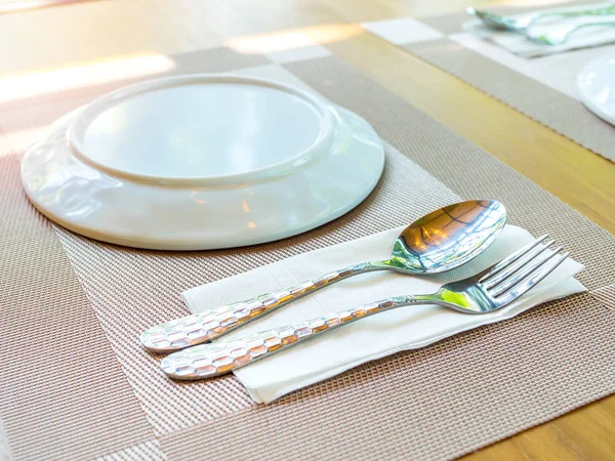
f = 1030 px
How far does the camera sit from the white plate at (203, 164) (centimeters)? 55.7 cm
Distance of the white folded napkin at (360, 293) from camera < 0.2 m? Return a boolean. false
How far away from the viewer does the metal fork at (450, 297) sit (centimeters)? 48.0 cm
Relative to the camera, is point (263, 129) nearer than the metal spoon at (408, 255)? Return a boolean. false
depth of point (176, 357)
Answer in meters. 0.448 m
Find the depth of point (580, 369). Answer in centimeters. 45.2 cm
